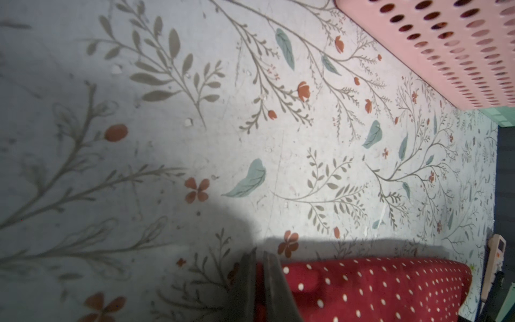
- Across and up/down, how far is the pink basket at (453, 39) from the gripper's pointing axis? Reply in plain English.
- You'd move 15.8 cm right and 10.4 cm up.
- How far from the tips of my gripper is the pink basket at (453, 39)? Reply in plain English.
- Estimated at 21.8 cm.
